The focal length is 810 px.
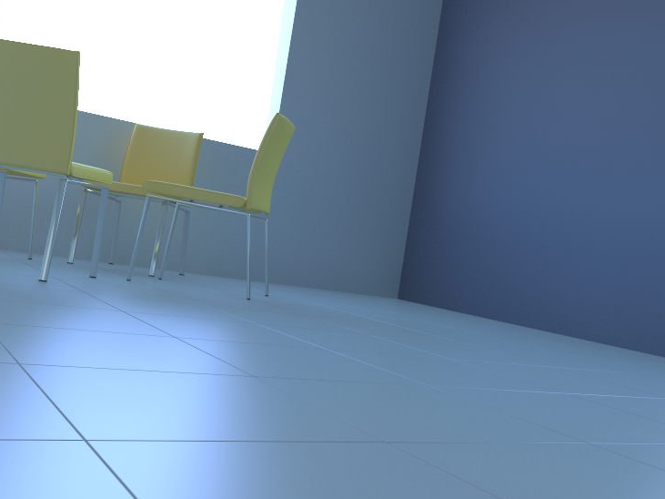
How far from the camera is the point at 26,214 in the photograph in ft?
12.7

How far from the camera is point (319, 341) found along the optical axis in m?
1.97

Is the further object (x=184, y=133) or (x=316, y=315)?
(x=184, y=133)

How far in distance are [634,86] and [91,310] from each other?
8.83ft

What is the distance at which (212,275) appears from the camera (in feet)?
14.3

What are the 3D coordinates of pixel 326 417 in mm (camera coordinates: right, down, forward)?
(-8, 220, 1066)

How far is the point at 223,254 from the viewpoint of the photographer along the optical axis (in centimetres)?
438

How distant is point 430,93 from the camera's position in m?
4.94

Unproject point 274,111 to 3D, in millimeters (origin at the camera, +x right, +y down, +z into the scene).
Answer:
(-325, -773, 4536)

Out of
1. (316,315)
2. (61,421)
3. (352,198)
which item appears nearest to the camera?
(61,421)

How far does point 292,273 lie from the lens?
15.1 feet

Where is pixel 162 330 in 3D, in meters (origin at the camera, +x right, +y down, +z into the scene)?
(-0.36, 0.17, 1.72)

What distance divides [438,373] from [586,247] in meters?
2.24

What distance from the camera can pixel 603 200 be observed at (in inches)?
143

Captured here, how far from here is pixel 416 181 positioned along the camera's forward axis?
495 cm

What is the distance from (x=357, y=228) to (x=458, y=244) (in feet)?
2.06

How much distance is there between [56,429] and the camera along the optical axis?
32.4 inches

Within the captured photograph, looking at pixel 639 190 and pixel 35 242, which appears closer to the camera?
pixel 639 190

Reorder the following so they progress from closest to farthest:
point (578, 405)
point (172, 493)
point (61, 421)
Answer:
1. point (172, 493)
2. point (61, 421)
3. point (578, 405)

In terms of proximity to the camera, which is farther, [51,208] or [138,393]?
[51,208]

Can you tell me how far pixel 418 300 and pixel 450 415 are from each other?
3.57m

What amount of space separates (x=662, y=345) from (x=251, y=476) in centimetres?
290

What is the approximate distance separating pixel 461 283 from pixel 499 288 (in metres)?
0.31
